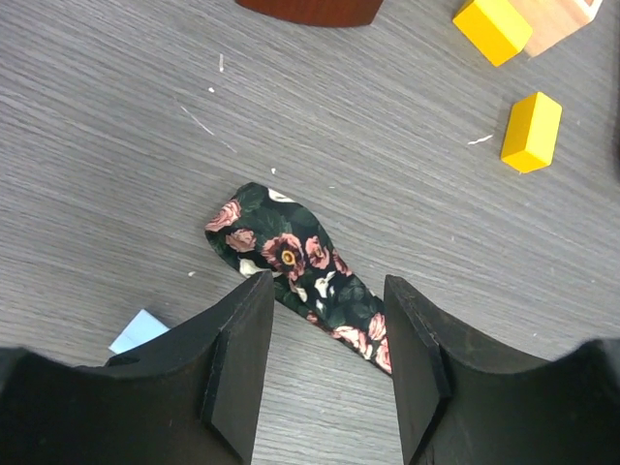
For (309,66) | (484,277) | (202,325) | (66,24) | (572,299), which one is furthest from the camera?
(572,299)

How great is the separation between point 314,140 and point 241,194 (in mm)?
69

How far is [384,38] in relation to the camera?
28.0 cm

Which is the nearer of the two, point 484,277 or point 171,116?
point 171,116

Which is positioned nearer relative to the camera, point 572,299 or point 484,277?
point 484,277

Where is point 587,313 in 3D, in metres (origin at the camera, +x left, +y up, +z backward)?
(-0.217, -0.063, -0.312)

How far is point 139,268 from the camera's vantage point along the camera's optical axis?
0.211 meters

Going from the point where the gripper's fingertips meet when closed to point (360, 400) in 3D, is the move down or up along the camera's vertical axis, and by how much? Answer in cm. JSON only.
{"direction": "down", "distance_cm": 7.9}

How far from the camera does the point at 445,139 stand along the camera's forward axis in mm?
287

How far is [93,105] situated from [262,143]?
8.6cm

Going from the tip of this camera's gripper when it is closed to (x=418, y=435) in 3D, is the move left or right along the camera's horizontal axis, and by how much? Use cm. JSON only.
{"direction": "right", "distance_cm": 1.8}

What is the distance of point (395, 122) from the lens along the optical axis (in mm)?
274

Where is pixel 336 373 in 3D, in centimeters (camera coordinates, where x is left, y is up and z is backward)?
(-1.6, -8.0, -23.7)

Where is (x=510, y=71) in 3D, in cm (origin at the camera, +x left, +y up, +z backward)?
(-15.7, 12.7, -31.7)

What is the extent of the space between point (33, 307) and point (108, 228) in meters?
0.047

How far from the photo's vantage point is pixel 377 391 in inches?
9.62

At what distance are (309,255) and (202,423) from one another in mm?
136

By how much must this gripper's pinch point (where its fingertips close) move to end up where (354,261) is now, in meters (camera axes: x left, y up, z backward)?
(-0.021, 0.002, -0.102)

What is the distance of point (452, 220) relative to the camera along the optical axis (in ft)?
0.918

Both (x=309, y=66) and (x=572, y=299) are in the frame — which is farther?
(x=572, y=299)

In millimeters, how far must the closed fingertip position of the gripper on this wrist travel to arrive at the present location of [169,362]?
81

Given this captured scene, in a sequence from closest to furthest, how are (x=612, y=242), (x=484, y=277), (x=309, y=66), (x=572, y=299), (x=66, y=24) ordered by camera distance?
(x=66, y=24) < (x=309, y=66) < (x=484, y=277) < (x=572, y=299) < (x=612, y=242)

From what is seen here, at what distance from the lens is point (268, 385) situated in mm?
224

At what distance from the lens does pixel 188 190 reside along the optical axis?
8.81 inches

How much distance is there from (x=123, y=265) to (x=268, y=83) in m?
0.129

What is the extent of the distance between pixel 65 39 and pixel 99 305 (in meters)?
0.133

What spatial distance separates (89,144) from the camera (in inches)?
8.30
